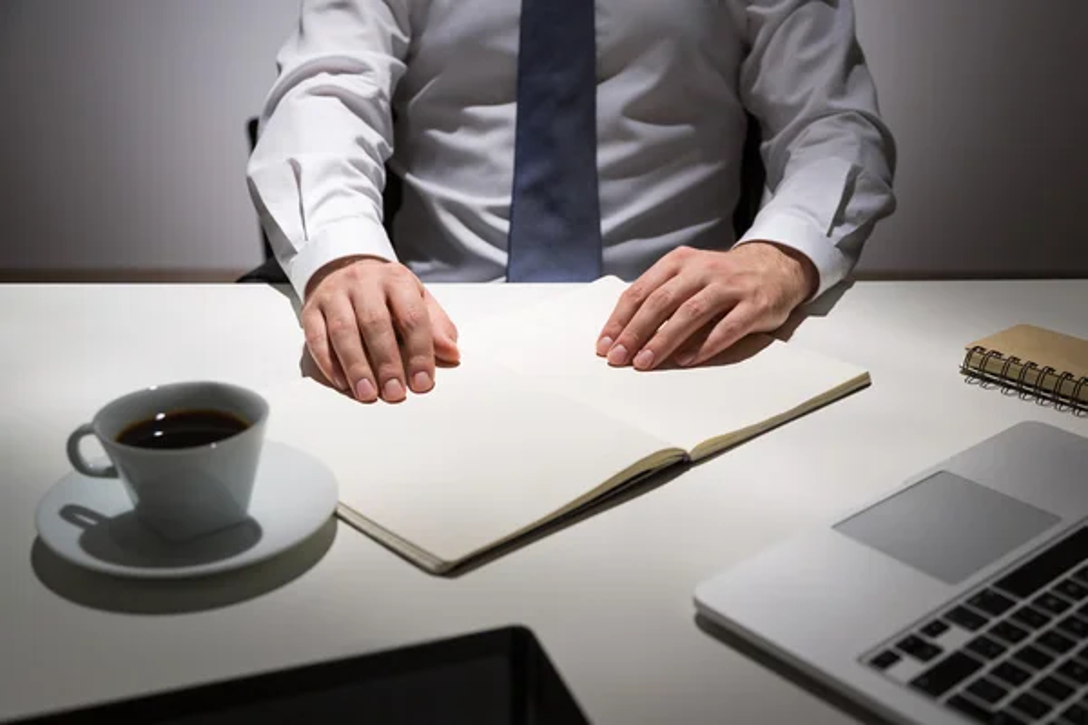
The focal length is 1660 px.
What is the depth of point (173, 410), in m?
0.857
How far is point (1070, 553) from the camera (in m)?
0.836
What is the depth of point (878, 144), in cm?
135.6
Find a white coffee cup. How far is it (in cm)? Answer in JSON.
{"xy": [180, 470], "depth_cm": 80.2}
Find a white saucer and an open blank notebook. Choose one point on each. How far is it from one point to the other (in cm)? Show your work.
White saucer: at (142, 553), depth ≈ 81.8 cm
Open blank notebook: at (537, 425), depth ≈ 95.5 cm
Gap in the image plane ≈ 20.3 cm
Depth gap = 95.5 - 81.8 = 13.7 cm
Straight-line distance = √(gap in the image plane² + depth gap²) = √(20.3² + 13.7²) = 24.5 cm
